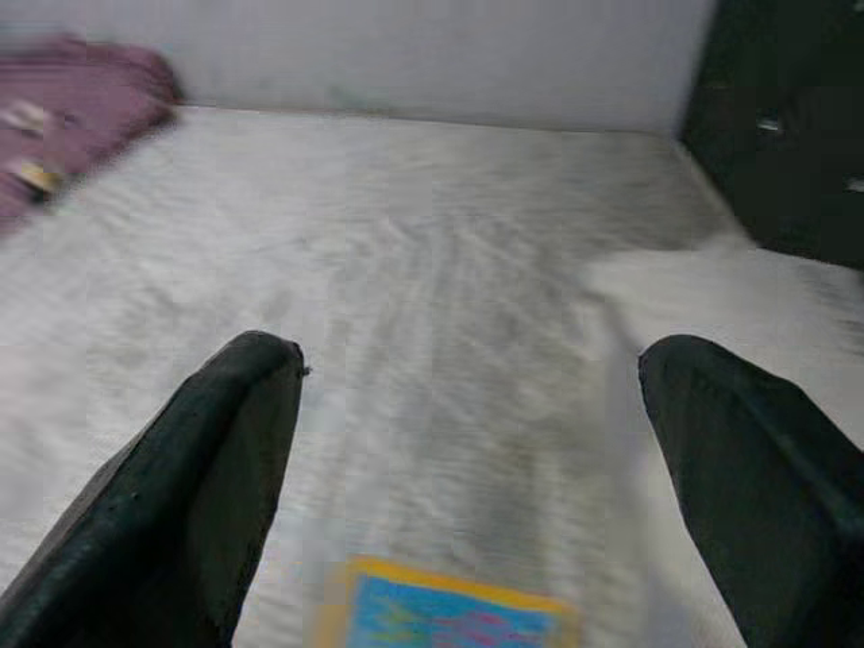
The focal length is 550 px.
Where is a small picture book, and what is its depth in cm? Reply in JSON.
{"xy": [382, 604], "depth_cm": 44.1}
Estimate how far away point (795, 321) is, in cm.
47.1
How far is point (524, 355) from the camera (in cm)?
69.1
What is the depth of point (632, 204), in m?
1.027
